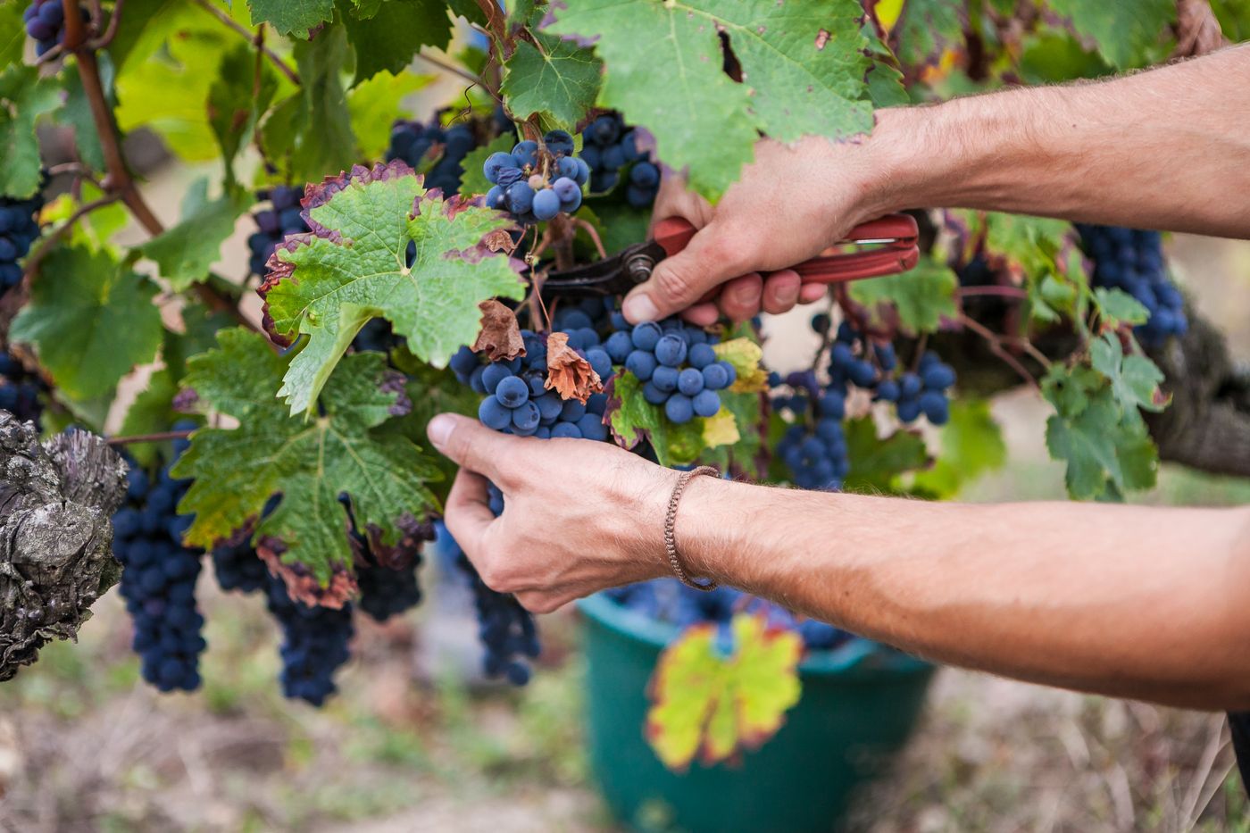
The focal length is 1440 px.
* **est. length of the red shear handle at (x=833, y=262):** 14.2 centimetres
* **the pruning shears tip-to-tip length:** 20.2 centimetres
* **range the pruning shears at (x=678, y=233) to the bucket rim at (x=806, y=665):** 63.2 centimetres
